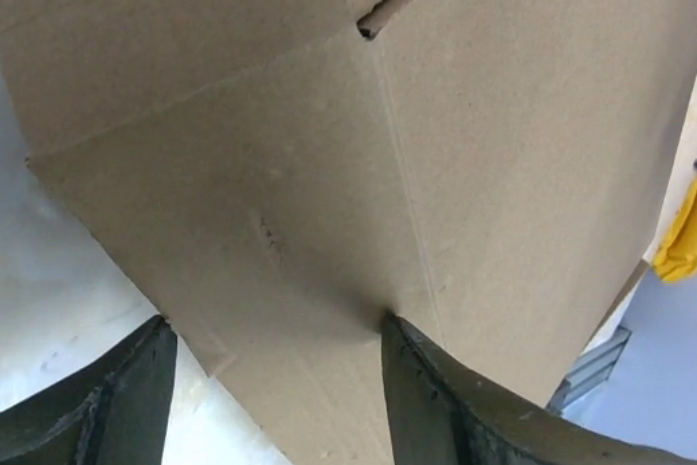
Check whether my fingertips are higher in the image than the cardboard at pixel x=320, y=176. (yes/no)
No.
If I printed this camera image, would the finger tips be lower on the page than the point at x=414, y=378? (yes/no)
No.
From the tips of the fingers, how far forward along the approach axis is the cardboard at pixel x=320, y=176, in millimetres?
About 20mm, forward only.
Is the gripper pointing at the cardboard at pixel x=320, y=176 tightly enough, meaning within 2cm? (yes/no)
No.
